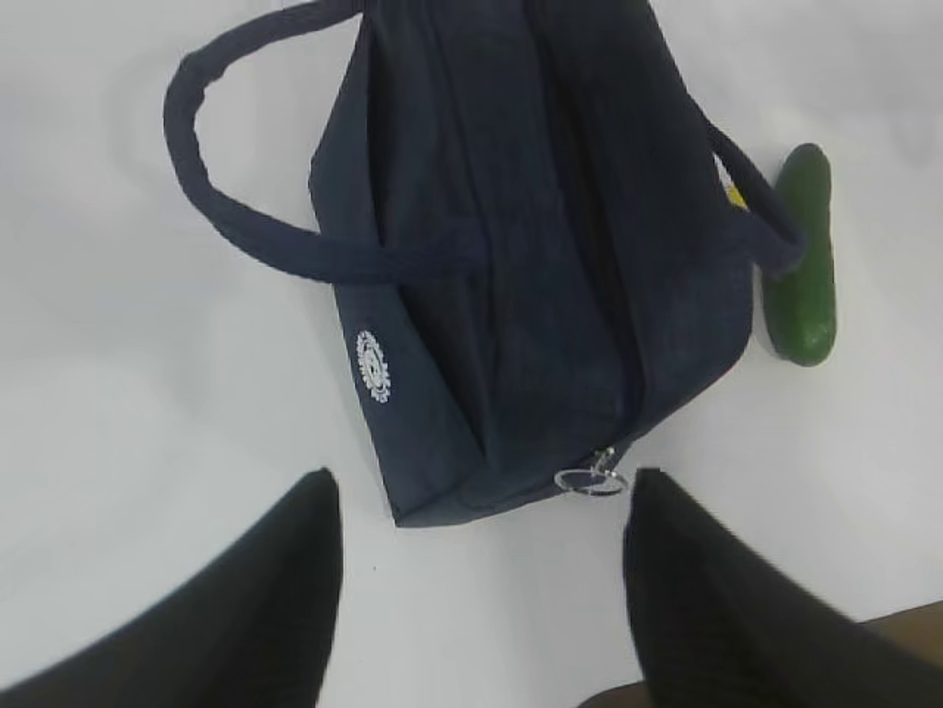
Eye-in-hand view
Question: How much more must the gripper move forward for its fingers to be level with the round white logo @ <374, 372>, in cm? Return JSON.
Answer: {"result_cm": 19.6}

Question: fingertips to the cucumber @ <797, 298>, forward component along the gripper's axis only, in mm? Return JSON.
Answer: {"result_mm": 330}

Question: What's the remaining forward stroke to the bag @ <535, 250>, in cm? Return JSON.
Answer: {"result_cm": 12.1}

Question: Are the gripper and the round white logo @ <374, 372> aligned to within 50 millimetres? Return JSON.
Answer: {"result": false}

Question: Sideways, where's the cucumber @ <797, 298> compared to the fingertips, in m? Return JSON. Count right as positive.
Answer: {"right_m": 0.198}

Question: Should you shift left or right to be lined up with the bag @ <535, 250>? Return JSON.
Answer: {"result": "right"}

